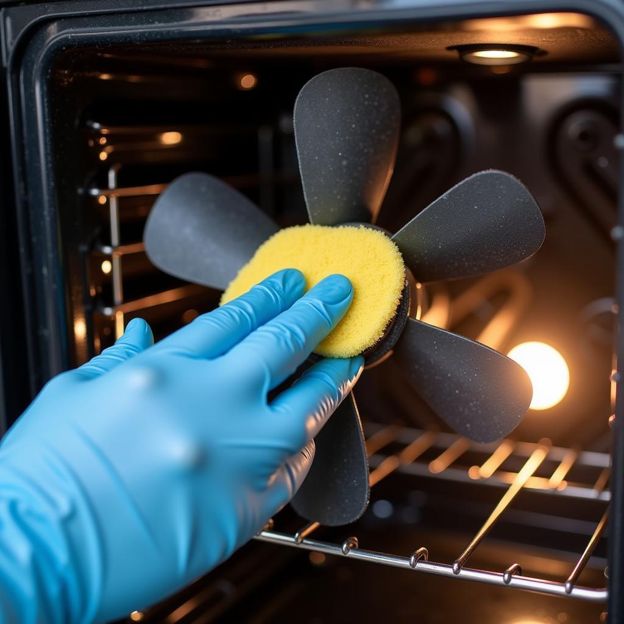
Between the black fan blade @ x=345, y=144 and the oven rack @ x=472, y=473, what's closest to the camera? -> the black fan blade
Next: overall length of the black fan blade @ x=345, y=144. -> 83 mm
Is the black fan blade @ x=345, y=144 more than 69 mm wide, edge to edge? -> no
How wide do my fingers need to spread to hold the yellow sponge @ x=326, y=261? -> 77 mm
